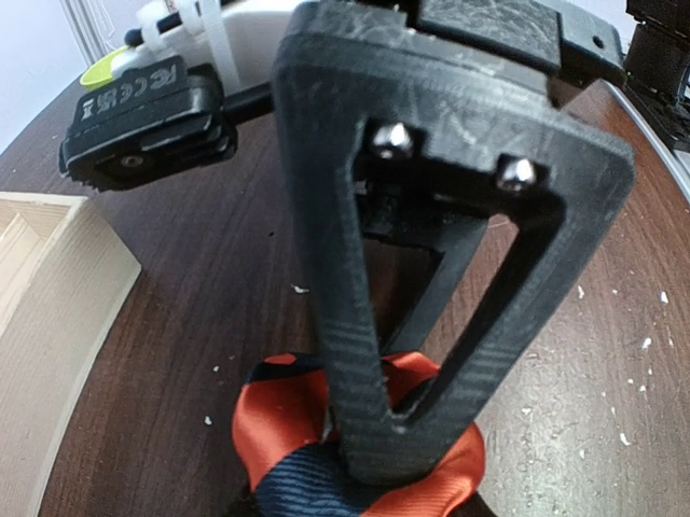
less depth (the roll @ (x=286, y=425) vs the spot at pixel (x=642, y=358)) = roll @ (x=286, y=425)
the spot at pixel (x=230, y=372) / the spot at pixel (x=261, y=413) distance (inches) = 2.7
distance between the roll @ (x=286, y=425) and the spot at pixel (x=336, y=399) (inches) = 0.7
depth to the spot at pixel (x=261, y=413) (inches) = 2.9
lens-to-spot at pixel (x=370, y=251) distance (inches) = 6.4
